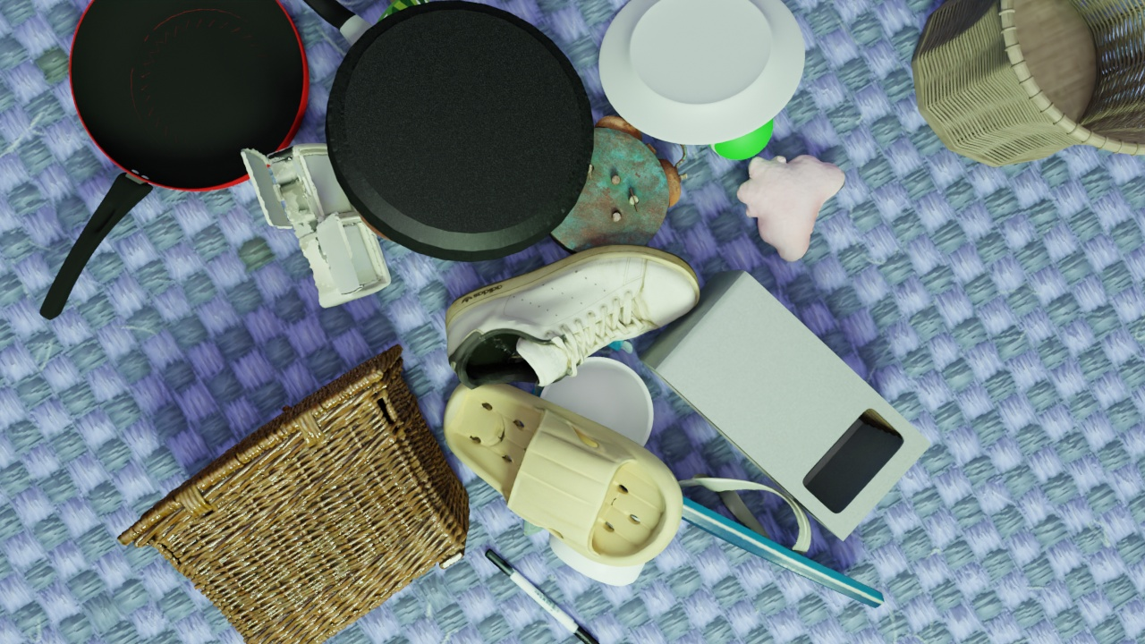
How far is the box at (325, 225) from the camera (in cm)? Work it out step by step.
Edge pixels: (277, 151), (361, 298)
Physical span across the line of sight ≈ 14.5 cm
Span in the image = √((361 - 277)² + (298 - 151)²) = 169 px
Focal length ≈ 820 px
Distance = focal length × physical span / span in the image = 820 × 14.5 / 169 = 70.4 cm
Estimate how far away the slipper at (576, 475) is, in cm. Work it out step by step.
Edge pixels: (448, 399), (674, 535)
Physical span across the line of sight ≈ 23.0 cm
Span in the image = √((674 - 448)² + (535 - 399)²) = 264 px
Distance = focal length × physical span / span in the image = 820 × 23.0 / 264 = 71.4 cm
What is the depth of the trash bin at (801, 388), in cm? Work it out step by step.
Edge pixels: (690, 311), (888, 492)
Physical span across the line of sight ≈ 24.9 cm
Span in the image = √((888 - 690)² + (492 - 311)²) = 268 px
Distance = focal length × physical span / span in the image = 820 × 24.9 / 268 = 76.2 cm
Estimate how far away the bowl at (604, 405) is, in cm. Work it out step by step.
Edge pixels: (544, 386), (649, 436)
Physical span across the line of sight ≈ 11.2 cm
Span in the image = √((649 - 544)² + (436 - 386)²) = 116 px
Distance = focal length × physical span / span in the image = 820 × 11.2 / 116 = 79.2 cm
